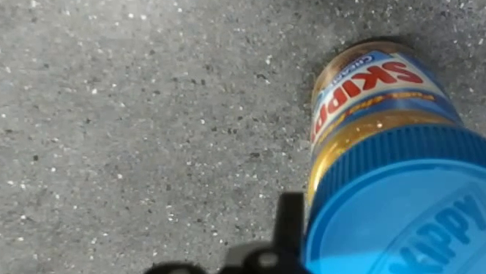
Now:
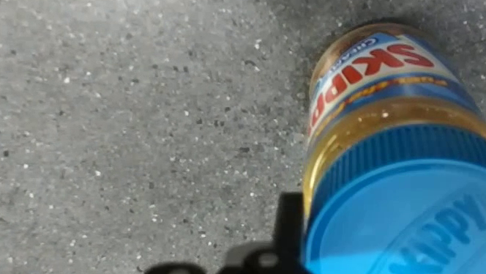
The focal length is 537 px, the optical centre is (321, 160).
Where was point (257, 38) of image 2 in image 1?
[268, 54]
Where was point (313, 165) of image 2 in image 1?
[317, 168]
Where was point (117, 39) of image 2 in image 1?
[141, 54]
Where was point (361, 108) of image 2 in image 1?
[359, 119]
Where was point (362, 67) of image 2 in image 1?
[360, 82]
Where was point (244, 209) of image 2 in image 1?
[254, 209]
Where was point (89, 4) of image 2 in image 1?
[117, 23]
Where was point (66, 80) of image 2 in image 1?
[94, 91]
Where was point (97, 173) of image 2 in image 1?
[119, 176]
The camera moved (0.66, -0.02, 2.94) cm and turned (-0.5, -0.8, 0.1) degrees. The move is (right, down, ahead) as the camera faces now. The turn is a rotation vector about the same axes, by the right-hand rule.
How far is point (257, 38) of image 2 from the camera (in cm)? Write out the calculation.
Same point in image 1: (268, 54)
Lens distortion: small
Without the rotation = (268, 54) rotated by (0.5, 0.8, -0.1) degrees = (275, 49)
Shift in x = 275 - 257 = 18 px
Pixels from centre = 275 - 321 = -46 px
Depth = (focal length × move right - pixels from centre × move ahead) / shift = (537 × 0.66 - (-46) × 2.94) / 18 = (354.42 - (-135.24)) / 18 = 489.66 / 18 = 27.2 cm
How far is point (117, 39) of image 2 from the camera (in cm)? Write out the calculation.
Same point in image 1: (141, 54)
Lens distortion: small
Without the rotation = (141, 54) rotated by (0.5, 0.8, -0.1) degrees = (149, 50)
Shift in x = 149 - 117 = 32 px
Pixels from centre = 149 - 321 = -172 px
Depth = (focal length × move right - pixels from centre × move ahead) / shift = (537 × 0.66 - (-172) × 2.94) / 32 = (354.42 - (-505.68)) / 32 = 860.1 / 32 = 26.9 cm
